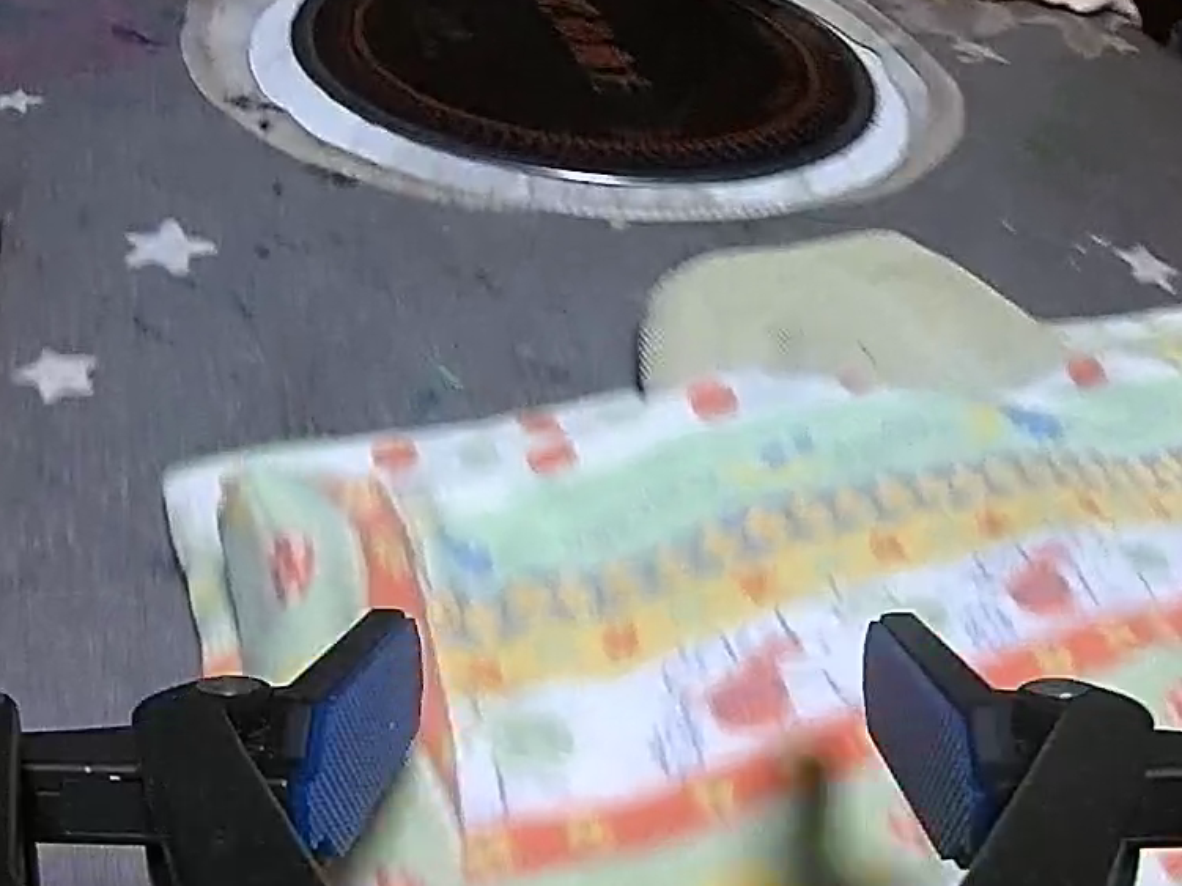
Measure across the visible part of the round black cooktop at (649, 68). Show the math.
Physical size ≈ 23.4 cm
Edges: (297, 22), (874, 99)
Size in the image = √((874 − 297)² + (99 − 22)²) = 582 px
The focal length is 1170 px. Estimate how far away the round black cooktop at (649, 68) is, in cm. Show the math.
Depth = focal length × physical size / size in the image = 1170 × 23.4 / 582 = 47.0 cm
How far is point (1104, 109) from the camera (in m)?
0.494
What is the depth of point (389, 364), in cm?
27.8
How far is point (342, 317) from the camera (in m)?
0.290
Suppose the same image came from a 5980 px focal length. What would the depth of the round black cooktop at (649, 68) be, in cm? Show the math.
Depth = focal length × physical size / size in the image = 5980 × 23.4 / 582 = 240.4 cm
